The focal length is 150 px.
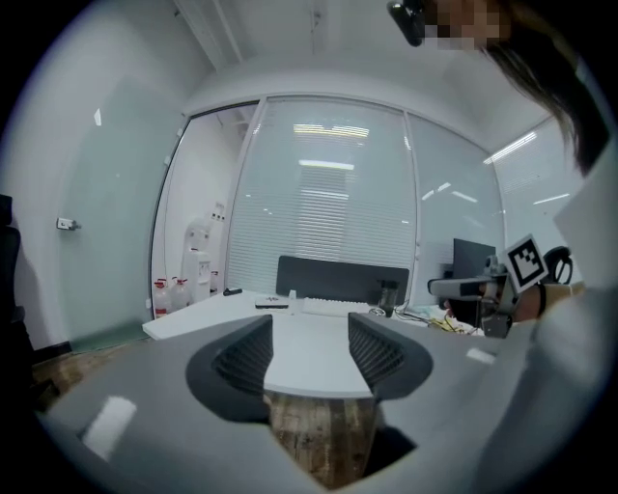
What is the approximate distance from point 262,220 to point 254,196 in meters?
0.174

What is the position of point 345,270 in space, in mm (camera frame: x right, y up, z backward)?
(195, -138, -791)

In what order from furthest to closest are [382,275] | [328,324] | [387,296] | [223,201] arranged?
[223,201]
[382,275]
[387,296]
[328,324]

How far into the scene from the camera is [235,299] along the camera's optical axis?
25.90 inches

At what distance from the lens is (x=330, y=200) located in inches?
33.51

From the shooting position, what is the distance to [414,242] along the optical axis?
2.680 ft

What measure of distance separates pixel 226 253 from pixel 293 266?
0.438 m

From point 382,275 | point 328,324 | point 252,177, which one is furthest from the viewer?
point 252,177

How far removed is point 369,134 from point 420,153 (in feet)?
1.392

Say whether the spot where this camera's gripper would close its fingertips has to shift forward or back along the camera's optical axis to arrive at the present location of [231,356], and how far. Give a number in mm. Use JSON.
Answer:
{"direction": "back", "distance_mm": 59}

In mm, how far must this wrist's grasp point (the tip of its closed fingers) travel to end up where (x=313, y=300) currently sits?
675

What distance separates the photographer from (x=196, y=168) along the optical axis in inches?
55.28

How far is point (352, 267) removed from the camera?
79.0 centimetres

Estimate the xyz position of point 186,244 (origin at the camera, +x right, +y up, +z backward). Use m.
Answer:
(-1.548, 0.017, -1.504)

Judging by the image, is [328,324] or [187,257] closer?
[328,324]

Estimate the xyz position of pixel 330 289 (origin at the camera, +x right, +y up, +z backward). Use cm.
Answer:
(11.4, -24.7, -78.8)

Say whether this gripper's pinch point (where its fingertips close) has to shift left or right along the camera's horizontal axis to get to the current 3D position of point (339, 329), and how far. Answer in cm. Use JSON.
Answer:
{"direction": "right", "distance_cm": 10.5}

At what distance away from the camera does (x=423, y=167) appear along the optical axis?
2.737ft

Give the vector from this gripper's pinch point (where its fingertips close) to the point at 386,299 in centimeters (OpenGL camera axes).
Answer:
(36.8, -21.1, -53.3)

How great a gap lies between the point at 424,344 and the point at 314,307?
0.674m

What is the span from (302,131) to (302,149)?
0.168 m

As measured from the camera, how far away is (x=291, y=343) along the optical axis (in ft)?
1.309

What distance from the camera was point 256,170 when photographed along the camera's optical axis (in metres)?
0.880

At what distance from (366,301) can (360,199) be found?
61.4cm

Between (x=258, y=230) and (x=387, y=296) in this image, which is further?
(x=258, y=230)

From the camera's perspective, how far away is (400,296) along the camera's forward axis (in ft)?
2.530

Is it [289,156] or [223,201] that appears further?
[223,201]
